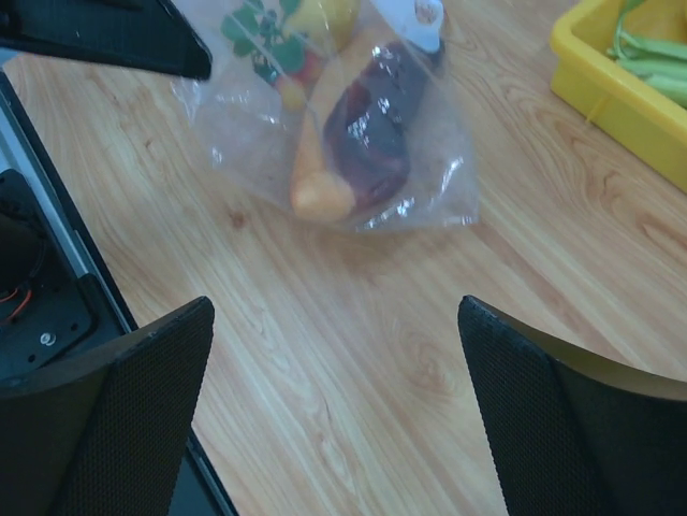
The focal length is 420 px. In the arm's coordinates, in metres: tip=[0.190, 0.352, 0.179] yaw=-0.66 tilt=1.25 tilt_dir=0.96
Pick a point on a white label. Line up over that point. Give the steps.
White label: at (415, 20)
Spot straight below the gripper: (369, 369)
Error right in the image ≈ 0.050 m
Error up in the image ≈ 0.281 m
Image right, in the arm's axes = (cos(yaw), sin(yaw)) = (cos(-0.66), sin(-0.66)) = (0.790, -0.613)
Image up, in the arm's axes = (-sin(yaw), cos(yaw)) = (0.613, 0.790)
Move = error right * image right + error up * image up = 0.050 * (0.790, -0.613) + 0.281 * (0.613, 0.790) = (0.212, 0.191) m
New position = tip + move = (0.190, 0.352) + (0.212, 0.191) = (0.402, 0.543) m
Length of the move = sqrt(0.212^2 + 0.191^2) = 0.285 m
Lined up already (within 0.02 m)? 0.285 >= 0.02, so no
